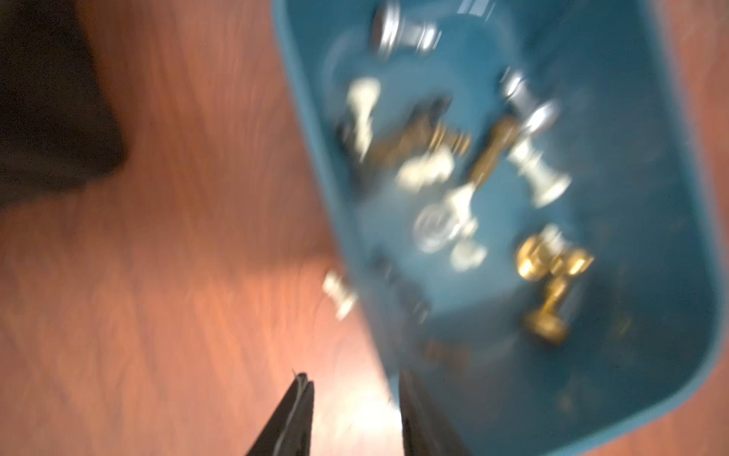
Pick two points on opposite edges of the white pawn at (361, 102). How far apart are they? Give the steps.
Physical size ≈ 4.6 cm
Opposite edges: (354, 147), (366, 77)
Size in the image = √((366 - 354)² + (147 - 77)²) = 71 px
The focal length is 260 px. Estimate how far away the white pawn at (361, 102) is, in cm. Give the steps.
Distance = focal length · physical size / size in the image = 260 · 4.6 / 71 = 16.8 cm
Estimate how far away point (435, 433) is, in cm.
6.3
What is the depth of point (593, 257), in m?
0.175
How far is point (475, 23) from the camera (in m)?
0.175
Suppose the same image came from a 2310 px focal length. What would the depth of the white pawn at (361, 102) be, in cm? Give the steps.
Distance = focal length · physical size / size in the image = 2310 · 4.6 / 71 = 149.7 cm
